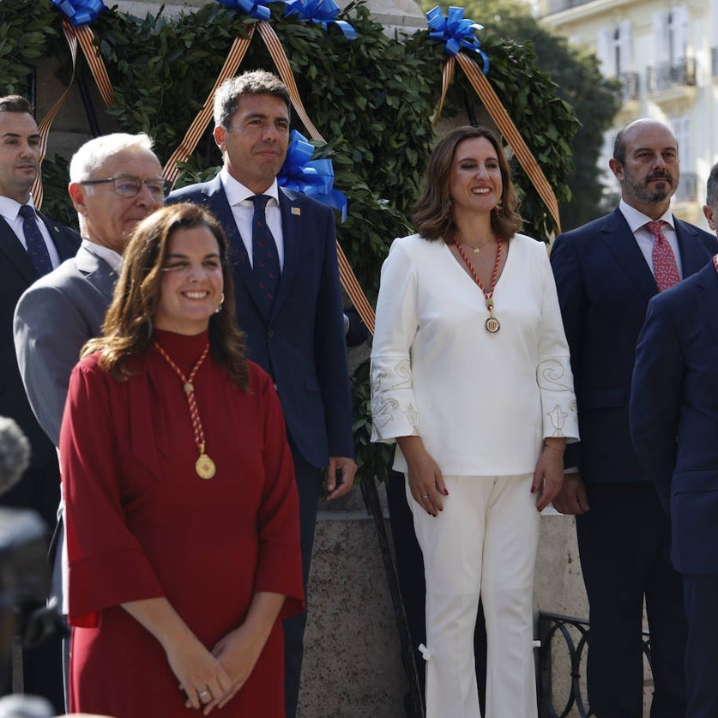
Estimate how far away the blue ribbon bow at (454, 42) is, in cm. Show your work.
Opposite edges: (426, 14), (489, 68)
Actual span ≈ 37.0 cm
Apparent span = √((489 − 426)² + (68 − 14)²) = 83 px
Focal length ≈ 2970 px
Distance = focal length × actual span ÷ apparent span = 2970 × 37.0 ÷ 83 = 1324.0 cm
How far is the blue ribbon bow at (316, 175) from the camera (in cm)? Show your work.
Opposite edges: (292, 130), (344, 221)
Actual span ≈ 39.9 cm
Apparent span = √((344 − 292)² + (221 − 130)²) = 105 px
Distance = focal length × actual span ÷ apparent span = 2970 × 39.9 ÷ 105 = 1128.6 cm
